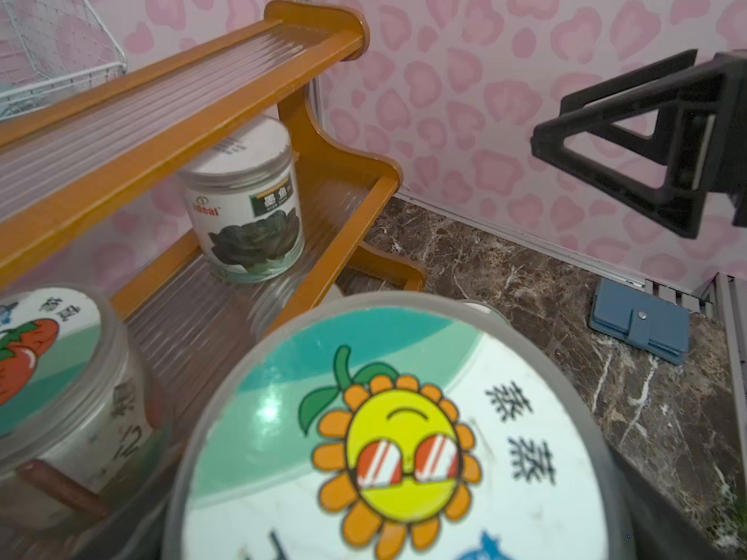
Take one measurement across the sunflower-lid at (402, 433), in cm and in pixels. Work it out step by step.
Physical span: about 7.3 cm
Endpoints: (195, 433), (597, 433)
Apparent span = 597 - 195 = 402 px
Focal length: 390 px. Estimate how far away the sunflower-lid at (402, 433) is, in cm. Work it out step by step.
Depth = focal length * physical span / apparent span = 390 * 7.3 / 402 = 7.1 cm
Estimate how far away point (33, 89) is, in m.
0.24
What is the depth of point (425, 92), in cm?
65.3
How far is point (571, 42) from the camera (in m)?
0.52
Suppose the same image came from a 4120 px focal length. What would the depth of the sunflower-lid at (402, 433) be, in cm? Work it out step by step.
Depth = focal length * physical span / apparent span = 4120 * 7.3 / 402 = 74.8 cm
